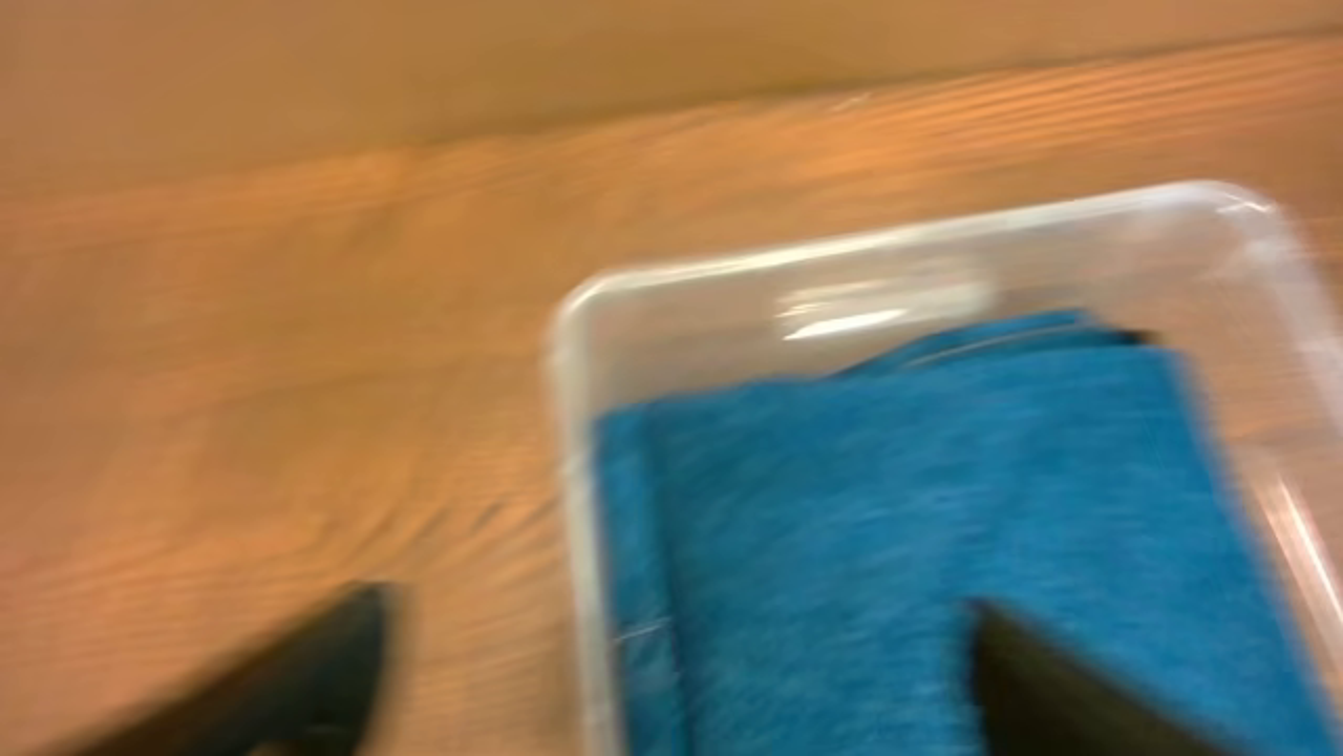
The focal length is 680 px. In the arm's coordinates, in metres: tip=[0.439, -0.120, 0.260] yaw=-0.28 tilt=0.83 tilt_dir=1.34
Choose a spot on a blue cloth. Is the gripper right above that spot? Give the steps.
Blue cloth: at (991, 469)
Going straight down, the gripper lands at: (698, 635)
Offset right in the picture ≈ 0.125 m
Offset up in the picture ≈ 0.066 m
Picture right, in the arm's axes = (cos(yaw), sin(yaw)) = (cos(-0.28), sin(-0.28)) = (0.961, -0.276)
Picture up, in the arm's axes = (-sin(yaw), cos(yaw)) = (0.276, 0.961)
Move = offset right × picture right + offset up × picture up = 0.125 × (0.961, -0.276) + 0.066 × (0.276, 0.961) = (0.138, 0.029) m
Target = tip + move = (0.439, -0.120) + (0.138, 0.029) = (0.577, -0.091) m
Distance to move = √(0.138² + 0.029²) = 0.141 m
Lined up (within 0.02 m)? 0.141 ≥ 0.02, so no
